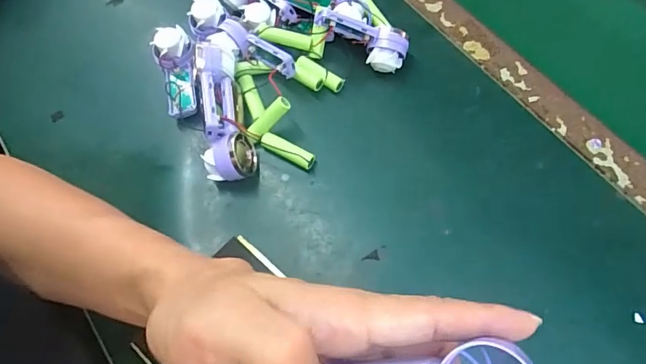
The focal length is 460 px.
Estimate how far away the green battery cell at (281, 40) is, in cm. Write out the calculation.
Edge pixels: (259, 32), (312, 44)
True span ≈ 5.2 cm
Apparent span = √((312 - 259)² + (44 - 32)²) = 54 px
Depth = focal length · true span / apparent span = 460 · 5.2 / 54 = 44.3 cm
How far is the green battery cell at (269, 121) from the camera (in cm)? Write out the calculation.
Edge pixels: (286, 99), (250, 137)
True span ≈ 4.7 cm
Apparent span = √((286 - 250)² + (137 - 99)²) = 52 px
Depth = focal length · true span / apparent span = 460 · 4.7 / 52 = 41.6 cm
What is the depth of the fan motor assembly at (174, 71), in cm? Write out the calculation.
Edge pixels: (167, 26), (190, 116)
True span ≈ 8.9 cm
Apparent span = √((190 - 167)² + (116 - 26)²) = 93 px
Depth = focal length · true span / apparent span = 460 · 8.9 / 93 = 44.0 cm
